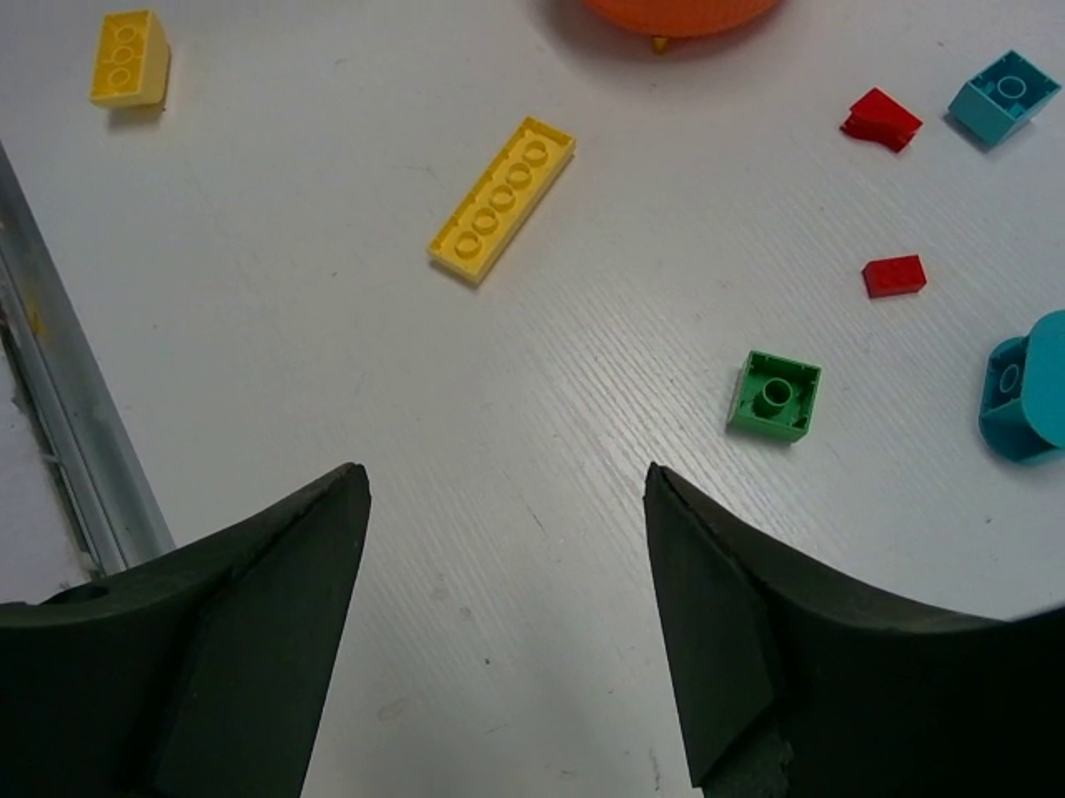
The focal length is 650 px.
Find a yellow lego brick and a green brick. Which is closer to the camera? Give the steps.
Yellow lego brick: pixel (478, 231), depth ≈ 34.1 cm
Green brick: pixel (777, 389), depth ≈ 29.4 cm
Compare the depths: 29.4 < 34.1
Answer: green brick
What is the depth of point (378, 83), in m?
0.39
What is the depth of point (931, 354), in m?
0.31
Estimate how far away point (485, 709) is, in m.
0.28
